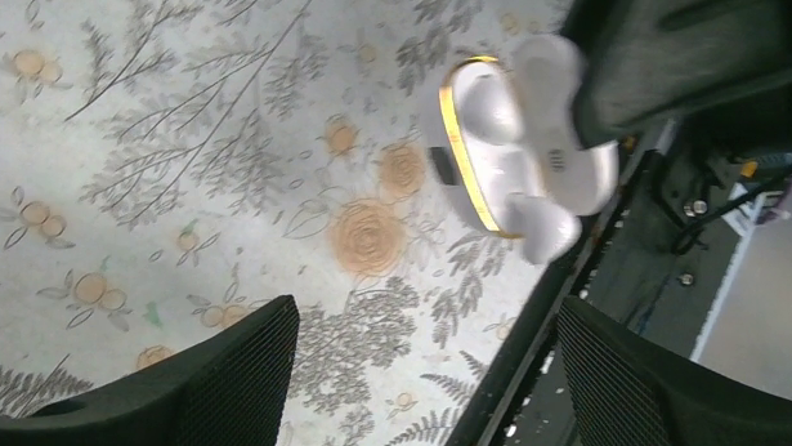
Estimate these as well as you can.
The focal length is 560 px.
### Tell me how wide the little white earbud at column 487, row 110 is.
2.0 centimeters.

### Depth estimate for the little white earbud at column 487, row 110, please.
15.0 centimeters.

